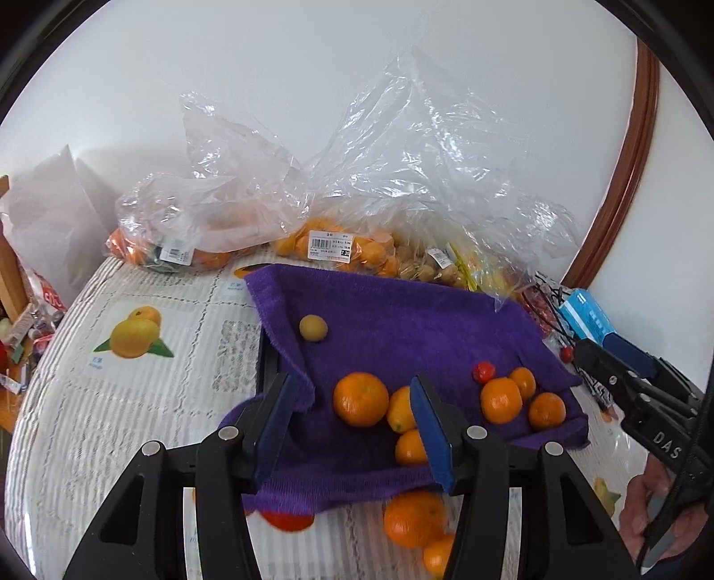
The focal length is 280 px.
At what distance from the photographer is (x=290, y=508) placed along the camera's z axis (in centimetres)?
13.1

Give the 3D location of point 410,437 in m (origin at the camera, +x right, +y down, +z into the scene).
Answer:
(0.040, 0.087, 0.171)

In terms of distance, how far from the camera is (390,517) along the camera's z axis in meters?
0.13

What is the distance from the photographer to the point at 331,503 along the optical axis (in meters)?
0.14

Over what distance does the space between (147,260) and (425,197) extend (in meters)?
0.29

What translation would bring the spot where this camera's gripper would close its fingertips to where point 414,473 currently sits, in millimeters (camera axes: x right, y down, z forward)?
(38, 66, 14)

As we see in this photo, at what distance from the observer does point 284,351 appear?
0.20 m

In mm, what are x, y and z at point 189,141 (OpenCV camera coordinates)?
(-151, -156, 186)

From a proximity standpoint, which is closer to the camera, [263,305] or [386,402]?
[386,402]

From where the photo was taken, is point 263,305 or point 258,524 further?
point 263,305

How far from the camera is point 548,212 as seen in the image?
188mm

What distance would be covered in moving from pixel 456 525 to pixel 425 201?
0.799 feet

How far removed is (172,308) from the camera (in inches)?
9.11

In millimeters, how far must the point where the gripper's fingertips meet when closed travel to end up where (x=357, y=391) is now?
59

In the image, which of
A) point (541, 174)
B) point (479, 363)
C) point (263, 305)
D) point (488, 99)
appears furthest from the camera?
point (541, 174)

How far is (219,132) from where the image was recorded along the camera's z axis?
178 mm

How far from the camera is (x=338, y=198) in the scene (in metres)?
0.21

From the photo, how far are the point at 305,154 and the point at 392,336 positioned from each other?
11.39 inches

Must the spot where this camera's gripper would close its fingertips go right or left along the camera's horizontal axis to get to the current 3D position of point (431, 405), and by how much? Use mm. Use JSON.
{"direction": "right", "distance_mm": 29}

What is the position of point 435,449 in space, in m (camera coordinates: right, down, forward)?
(0.028, 0.047, 0.081)

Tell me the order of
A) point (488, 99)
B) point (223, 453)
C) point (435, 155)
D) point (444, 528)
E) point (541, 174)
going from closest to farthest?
point (223, 453) < point (444, 528) < point (435, 155) < point (488, 99) < point (541, 174)

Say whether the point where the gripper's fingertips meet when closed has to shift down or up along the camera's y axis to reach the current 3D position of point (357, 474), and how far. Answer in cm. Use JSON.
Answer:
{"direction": "down", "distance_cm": 6.0}

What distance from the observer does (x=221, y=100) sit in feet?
0.89

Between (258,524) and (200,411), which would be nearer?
(258,524)

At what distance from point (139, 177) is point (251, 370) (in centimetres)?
39.6

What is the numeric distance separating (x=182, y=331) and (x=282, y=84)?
1.126 feet

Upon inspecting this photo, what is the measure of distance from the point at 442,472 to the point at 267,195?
0.753 feet
